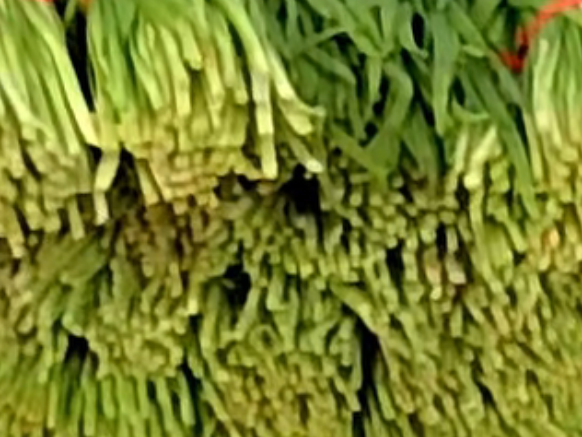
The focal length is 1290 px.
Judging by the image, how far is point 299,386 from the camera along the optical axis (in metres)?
0.788

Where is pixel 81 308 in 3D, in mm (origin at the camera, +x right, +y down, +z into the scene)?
(-122, 53, 758)

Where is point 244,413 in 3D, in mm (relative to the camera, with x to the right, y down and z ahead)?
(-29, 118, 790)

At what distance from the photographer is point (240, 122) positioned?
604mm

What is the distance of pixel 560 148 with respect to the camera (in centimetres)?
65.4

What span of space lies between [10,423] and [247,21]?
0.291 m

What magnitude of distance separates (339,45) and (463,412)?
0.264 meters

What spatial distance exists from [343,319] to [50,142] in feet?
0.810

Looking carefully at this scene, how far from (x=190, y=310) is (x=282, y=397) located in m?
0.077

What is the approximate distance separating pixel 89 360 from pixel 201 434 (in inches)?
3.25

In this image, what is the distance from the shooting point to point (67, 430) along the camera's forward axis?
78.0 cm

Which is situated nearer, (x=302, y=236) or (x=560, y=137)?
(x=560, y=137)

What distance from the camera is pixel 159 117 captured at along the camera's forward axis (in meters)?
0.590

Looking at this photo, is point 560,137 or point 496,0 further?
point 496,0

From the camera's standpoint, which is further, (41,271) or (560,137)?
(41,271)

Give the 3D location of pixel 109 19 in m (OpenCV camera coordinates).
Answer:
(-0.089, -0.097, 0.624)

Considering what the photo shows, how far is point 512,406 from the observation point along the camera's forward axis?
2.709 feet

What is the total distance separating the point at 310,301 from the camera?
76.0 centimetres

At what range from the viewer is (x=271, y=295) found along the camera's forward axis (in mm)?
762

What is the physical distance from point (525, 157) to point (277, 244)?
162 mm

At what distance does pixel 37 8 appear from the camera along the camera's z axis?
0.635m
